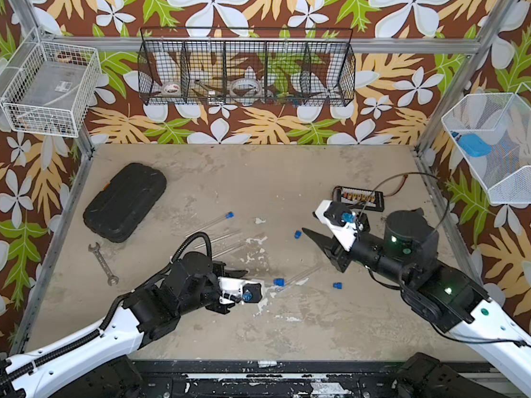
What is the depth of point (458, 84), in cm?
104.6
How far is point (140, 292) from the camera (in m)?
0.614
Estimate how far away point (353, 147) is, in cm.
123.9
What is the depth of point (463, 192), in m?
1.055
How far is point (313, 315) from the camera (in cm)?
87.0
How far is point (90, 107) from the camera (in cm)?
114.3
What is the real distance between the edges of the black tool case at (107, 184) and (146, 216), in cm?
15.8
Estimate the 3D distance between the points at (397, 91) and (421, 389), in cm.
82.3
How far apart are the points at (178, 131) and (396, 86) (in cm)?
72.3
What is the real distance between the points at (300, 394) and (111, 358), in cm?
45.2
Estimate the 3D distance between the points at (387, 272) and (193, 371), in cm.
50.9
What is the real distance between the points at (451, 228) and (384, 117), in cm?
41.0
